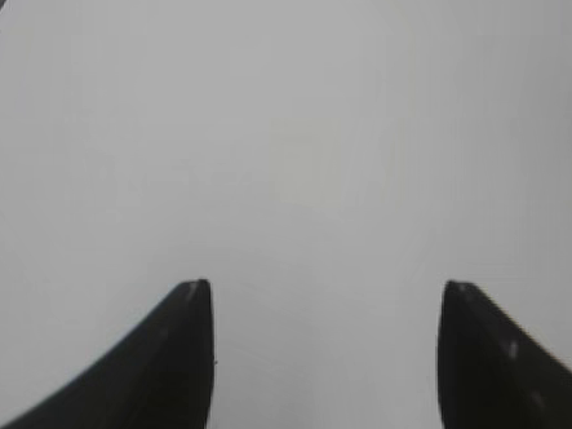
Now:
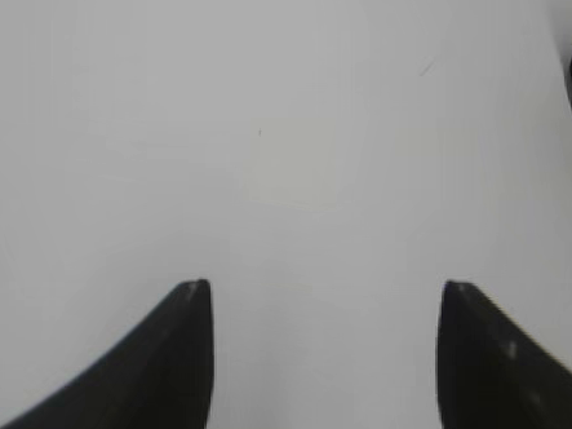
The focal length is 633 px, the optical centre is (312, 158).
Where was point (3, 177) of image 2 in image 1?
[47, 193]
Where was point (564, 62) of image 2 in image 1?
out of view
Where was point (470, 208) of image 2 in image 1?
[511, 207]
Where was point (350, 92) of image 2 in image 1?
[383, 94]
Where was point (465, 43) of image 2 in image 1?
[498, 39]
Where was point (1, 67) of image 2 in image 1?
[42, 86]
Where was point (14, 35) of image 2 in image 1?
[53, 54]
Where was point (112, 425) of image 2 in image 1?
on the gripper
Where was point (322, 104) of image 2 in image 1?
[355, 107]
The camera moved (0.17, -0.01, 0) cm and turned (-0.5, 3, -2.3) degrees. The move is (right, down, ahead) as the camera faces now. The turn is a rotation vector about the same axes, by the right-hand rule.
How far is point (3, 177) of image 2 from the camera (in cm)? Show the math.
Same point in image 1: (47, 193)
Lens distortion: small
Corrected for the turn = (47, 193) rotated by (0.5, -3, 2.3) degrees = (6, 177)
Parallax in x = 6 - 3 = 3 px, too small to triangulate
Depth ~ 39.0 cm
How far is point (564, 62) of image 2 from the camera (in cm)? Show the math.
Same point in image 1: out of view, so can't triangulate
Depth ~ 51.6 cm
